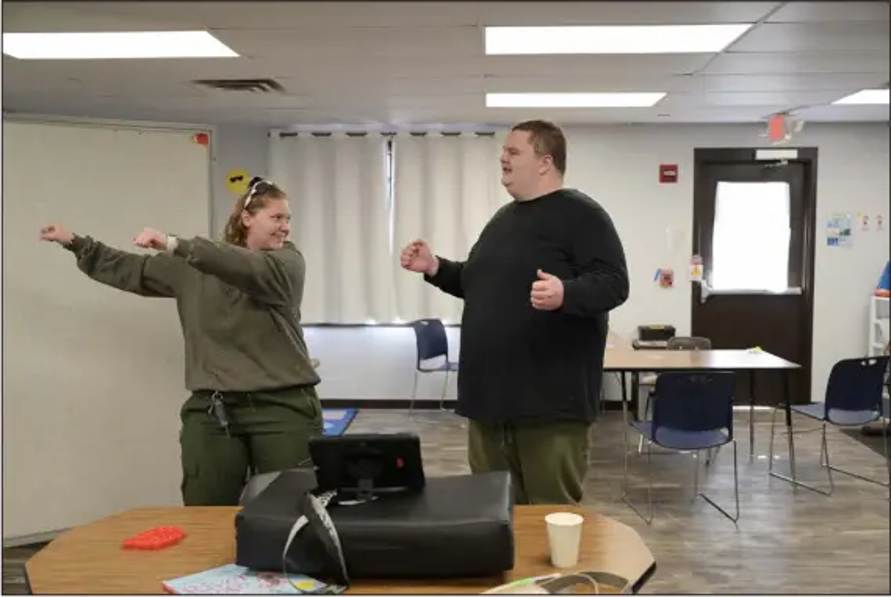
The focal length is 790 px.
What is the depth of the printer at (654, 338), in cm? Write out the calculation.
Edges: (637, 335), (675, 335)
Real size ≈ 30.3 cm
Size in the image = 675 - 637 = 38 px
Depth = focal length · real size / size in the image = 790 · 30.3 / 38 = 629.9 cm
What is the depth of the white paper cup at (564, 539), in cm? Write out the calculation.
Edges: (564, 511), (564, 568)
Real size ≈ 10.0 cm
Size in the image = 568 - 511 = 57 px
Depth = focal length · real size / size in the image = 790 · 10.0 / 57 = 138.6 cm
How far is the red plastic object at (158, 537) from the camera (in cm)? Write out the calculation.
Edges: (122, 547), (185, 531)
Real size ≈ 12.5 cm
Size in the image = √((185 - 122)² + (547 - 531)²) = 65 px
Depth = focal length · real size / size in the image = 790 · 12.5 / 65 = 151.9 cm
